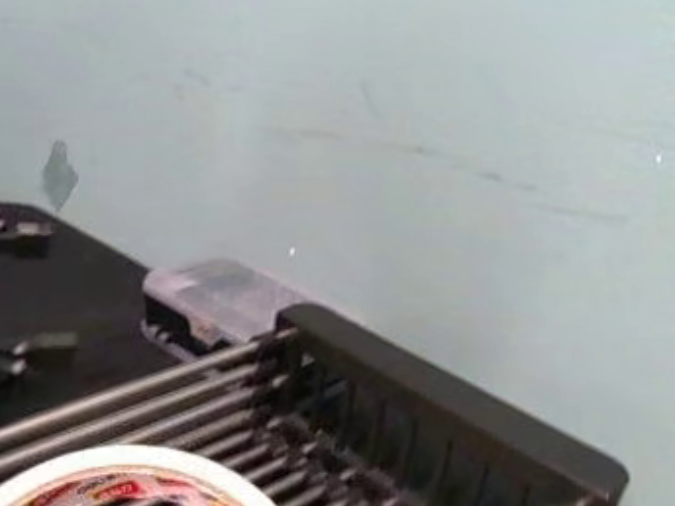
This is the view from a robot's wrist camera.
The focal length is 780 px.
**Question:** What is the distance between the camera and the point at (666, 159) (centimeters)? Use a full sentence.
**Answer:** In camera coordinates, the point at (666, 159) has a depth of 40.5 cm.

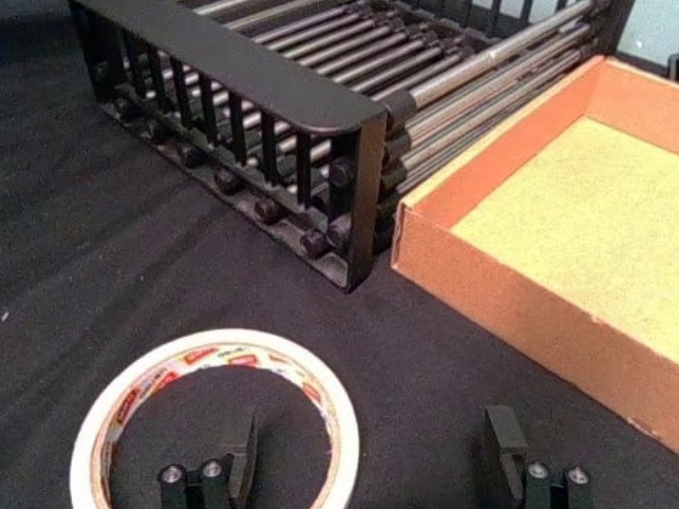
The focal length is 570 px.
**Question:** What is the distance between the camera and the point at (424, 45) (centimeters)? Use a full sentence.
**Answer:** In camera coordinates, the point at (424, 45) has a depth of 40.8 cm.

